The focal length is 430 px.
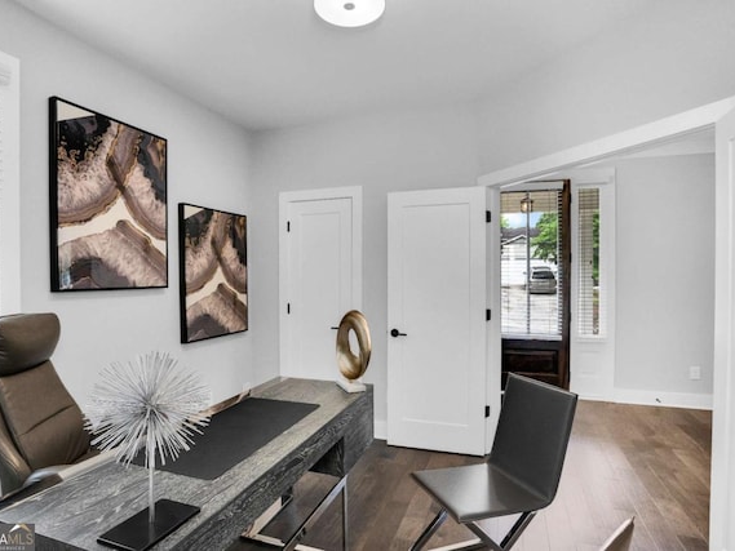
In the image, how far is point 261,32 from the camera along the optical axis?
2.50 meters

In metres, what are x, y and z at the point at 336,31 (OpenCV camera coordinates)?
(-0.18, -1.41, 2.50)

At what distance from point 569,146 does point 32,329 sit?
3000 millimetres

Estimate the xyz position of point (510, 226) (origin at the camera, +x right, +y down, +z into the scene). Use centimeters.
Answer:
(173, -59, 522)

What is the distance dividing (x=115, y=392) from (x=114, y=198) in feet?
6.79

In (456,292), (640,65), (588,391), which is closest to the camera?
(640,65)

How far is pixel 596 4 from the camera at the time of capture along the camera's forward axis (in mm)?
2244

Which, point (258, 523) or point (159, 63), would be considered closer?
point (258, 523)

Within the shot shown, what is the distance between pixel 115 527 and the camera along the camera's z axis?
1.02m

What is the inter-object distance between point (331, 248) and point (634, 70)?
2541mm

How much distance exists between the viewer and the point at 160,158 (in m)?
3.09

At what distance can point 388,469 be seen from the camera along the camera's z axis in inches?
124

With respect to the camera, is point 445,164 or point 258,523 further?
point 445,164

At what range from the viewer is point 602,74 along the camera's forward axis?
2.48 metres

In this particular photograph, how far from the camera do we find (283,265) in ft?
13.4

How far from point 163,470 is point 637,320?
193 inches

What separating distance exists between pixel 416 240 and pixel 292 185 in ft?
4.49

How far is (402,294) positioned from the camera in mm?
3572

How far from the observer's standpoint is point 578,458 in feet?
10.9

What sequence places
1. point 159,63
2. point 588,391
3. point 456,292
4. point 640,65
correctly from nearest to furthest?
point 640,65 → point 159,63 → point 456,292 → point 588,391

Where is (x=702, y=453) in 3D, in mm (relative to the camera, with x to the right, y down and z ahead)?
(2609, 1390, 3388)

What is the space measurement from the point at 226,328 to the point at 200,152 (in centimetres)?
150

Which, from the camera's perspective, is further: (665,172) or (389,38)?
(665,172)
